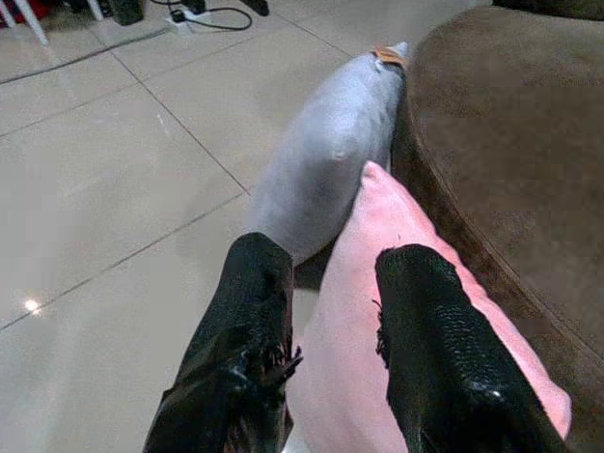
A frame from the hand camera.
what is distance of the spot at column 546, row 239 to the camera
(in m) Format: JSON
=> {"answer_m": 0.30}
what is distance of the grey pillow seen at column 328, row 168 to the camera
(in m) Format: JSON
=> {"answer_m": 0.43}
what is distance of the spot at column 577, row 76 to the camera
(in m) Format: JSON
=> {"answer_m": 0.38}
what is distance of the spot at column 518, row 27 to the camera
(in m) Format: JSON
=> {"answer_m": 0.47}
